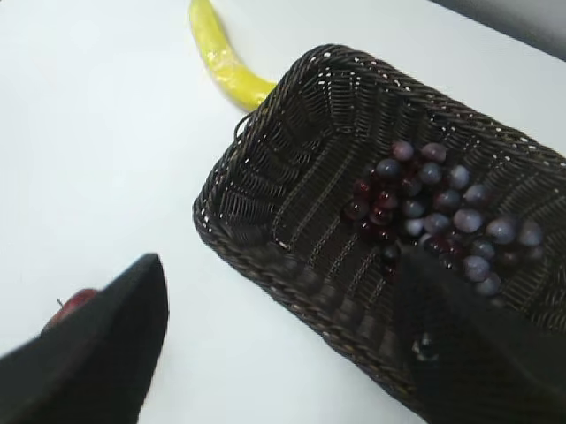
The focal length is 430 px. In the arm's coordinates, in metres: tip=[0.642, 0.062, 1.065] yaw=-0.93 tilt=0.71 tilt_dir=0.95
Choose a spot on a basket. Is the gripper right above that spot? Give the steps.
Basket: pixel (266, 239)
Going straight down, the gripper lands at: (352, 296)
Error right in the image ≈ -0.077 m
Error up in the image ≈ 0.051 m
Image right, in the arm's axes = (cos(yaw), sin(yaw)) = (cos(-0.93), sin(-0.93)) = (0.598, -0.802)
Image up, in the arm's axes = (-sin(yaw), cos(yaw)) = (0.802, 0.598)
Move = error right × image right + error up × image up = -0.077 × (0.598, -0.802) + 0.051 × (0.802, 0.598) = (-0.005, 0.092) m
New position = tip + move = (0.642, 0.062) + (-0.005, 0.092) = (0.637, 0.154) m
Length of the move = √((-0.005)² + 0.092²) = 0.092 m
Lined up (within 0.02 m)? 0.092 ≥ 0.02, so no
